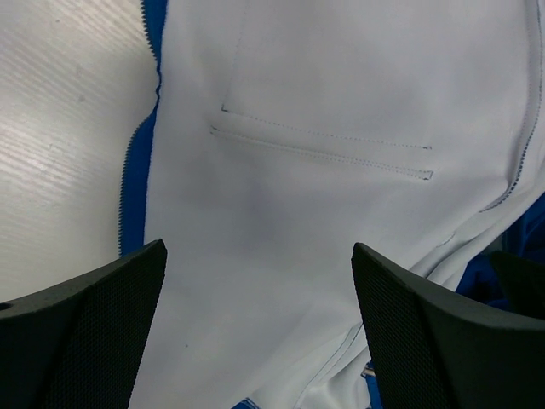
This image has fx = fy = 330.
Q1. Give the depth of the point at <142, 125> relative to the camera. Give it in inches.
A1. 8.6 inches

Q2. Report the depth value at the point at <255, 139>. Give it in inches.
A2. 9.7 inches

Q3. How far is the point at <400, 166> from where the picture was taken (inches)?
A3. 9.9 inches

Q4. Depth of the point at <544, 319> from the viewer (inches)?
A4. 10.3 inches

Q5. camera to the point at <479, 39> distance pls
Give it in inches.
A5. 9.7 inches

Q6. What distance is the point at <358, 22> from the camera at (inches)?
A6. 9.1 inches

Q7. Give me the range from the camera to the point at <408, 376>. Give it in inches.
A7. 3.4 inches

